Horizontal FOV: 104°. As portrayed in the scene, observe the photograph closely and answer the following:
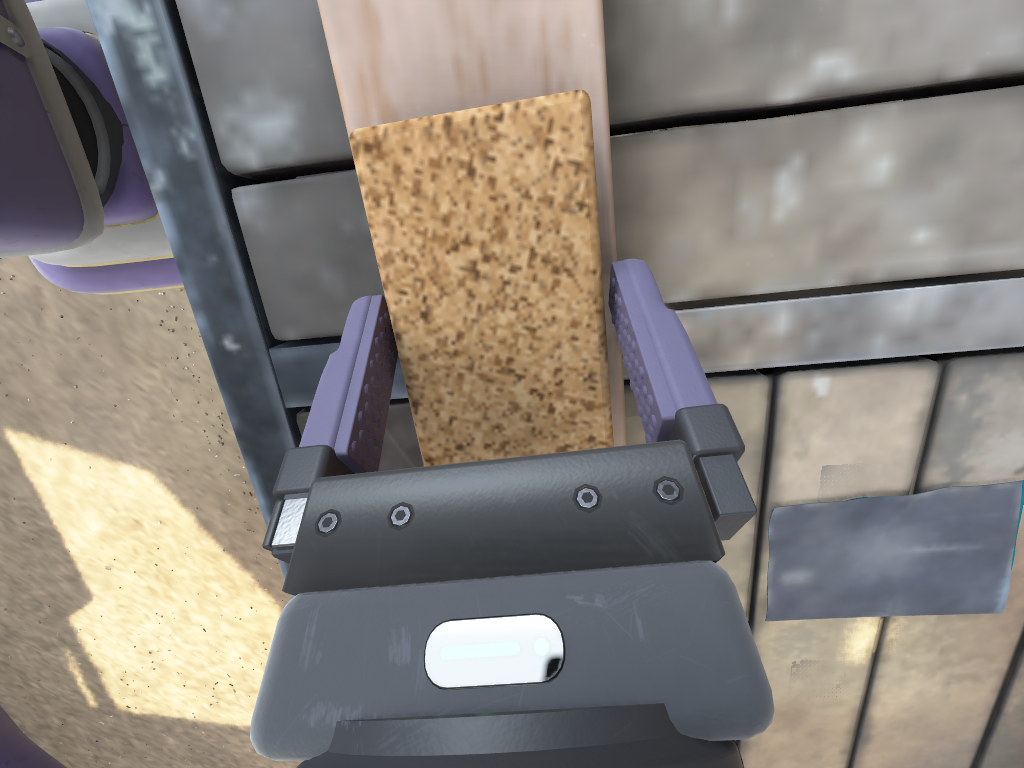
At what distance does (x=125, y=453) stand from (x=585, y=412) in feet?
4.80

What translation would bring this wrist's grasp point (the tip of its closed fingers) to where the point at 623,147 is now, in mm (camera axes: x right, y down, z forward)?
(46, -61, 22)

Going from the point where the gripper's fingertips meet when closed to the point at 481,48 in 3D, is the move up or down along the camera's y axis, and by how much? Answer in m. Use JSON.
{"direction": "up", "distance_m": 0.072}

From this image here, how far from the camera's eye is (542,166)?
10.2cm

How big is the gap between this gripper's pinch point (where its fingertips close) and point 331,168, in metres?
0.10

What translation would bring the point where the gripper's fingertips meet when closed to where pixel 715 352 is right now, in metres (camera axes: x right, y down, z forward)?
(0.091, 0.014, 0.044)

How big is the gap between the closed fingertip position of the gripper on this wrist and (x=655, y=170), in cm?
8.2

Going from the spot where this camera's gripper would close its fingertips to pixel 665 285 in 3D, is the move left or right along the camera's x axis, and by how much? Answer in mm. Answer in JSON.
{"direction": "right", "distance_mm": 67}

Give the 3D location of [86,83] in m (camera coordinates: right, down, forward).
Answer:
(-0.331, -0.234, 0.313)

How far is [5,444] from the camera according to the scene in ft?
3.62

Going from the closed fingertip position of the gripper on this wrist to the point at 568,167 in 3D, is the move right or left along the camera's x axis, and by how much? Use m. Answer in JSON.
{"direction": "right", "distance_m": 0.018}

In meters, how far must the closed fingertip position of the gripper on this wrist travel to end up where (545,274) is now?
0.02

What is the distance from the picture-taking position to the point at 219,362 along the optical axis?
7.21 inches

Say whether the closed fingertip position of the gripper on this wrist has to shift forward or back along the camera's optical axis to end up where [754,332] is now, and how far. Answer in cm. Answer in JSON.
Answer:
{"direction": "forward", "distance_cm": 4.1}

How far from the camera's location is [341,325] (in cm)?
17.5

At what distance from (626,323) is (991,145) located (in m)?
0.16

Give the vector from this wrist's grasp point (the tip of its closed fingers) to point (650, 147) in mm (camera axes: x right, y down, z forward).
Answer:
(55, -61, 22)

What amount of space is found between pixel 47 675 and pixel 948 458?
93.59 inches

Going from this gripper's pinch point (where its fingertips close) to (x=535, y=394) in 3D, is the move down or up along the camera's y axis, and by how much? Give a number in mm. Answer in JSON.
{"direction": "down", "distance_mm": 30}

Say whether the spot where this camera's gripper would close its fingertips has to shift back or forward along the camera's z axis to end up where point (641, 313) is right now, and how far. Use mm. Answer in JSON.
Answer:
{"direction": "back", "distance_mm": 24}
